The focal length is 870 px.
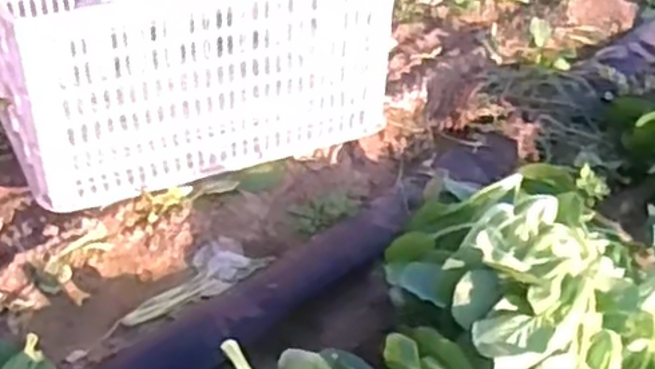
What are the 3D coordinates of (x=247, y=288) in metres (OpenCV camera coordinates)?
(-0.111, 0.144, 1.184)

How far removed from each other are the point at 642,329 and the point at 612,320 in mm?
70

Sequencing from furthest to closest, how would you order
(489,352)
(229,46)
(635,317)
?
1. (229,46)
2. (635,317)
3. (489,352)

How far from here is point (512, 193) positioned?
1.242 m

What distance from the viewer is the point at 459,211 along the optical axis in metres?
1.227

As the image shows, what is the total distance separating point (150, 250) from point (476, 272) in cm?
49.2

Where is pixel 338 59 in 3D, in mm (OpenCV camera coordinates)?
(15, -198, 1391)

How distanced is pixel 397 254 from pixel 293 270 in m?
0.147

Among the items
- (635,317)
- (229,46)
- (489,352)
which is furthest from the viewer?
(229,46)

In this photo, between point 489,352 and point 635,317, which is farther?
point 635,317

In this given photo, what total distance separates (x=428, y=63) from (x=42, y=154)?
2.662 ft

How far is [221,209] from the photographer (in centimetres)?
132.5

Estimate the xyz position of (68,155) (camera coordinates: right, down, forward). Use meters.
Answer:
(-0.376, -0.041, 1.232)

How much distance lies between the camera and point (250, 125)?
136.9cm

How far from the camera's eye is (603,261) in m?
1.139

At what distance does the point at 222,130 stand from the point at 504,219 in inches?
18.05

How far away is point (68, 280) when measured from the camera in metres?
1.189

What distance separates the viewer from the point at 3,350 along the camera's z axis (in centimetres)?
107.5

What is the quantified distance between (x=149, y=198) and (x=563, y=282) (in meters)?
0.635

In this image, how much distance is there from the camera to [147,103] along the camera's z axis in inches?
49.69

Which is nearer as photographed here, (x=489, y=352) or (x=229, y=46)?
(x=489, y=352)

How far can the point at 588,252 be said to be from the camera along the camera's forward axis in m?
1.155
